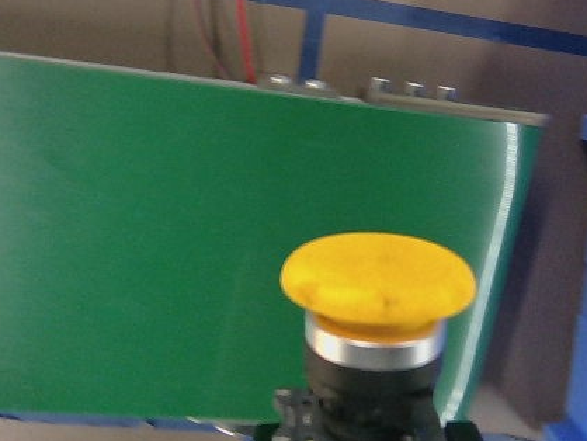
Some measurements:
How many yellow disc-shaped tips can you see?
There is one yellow disc-shaped tip.
How far is pixel <152, 368> away from the point at <377, 311> (millimetres)?
180
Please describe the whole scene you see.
A wide green surface that looks like a conveyor belt fills most of the view, with a white line near its right edge. In front of it is a yellow disc-shaped tip on a black body with a silver ring, which looks like a suction cup. Blue strips or frame parts and a red wire can be seen around the belt.
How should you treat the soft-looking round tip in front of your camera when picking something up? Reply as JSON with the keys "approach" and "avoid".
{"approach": "press it gently and squarely onto a smooth, flat surface", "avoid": "dragging it sideways or pushing it against sharp edges"}
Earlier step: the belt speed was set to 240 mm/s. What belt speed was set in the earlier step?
The belt speed was set to 240 mm/s.
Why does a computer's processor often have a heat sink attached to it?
A heat sink draws heat away from the processor so that it doesn't overheat.
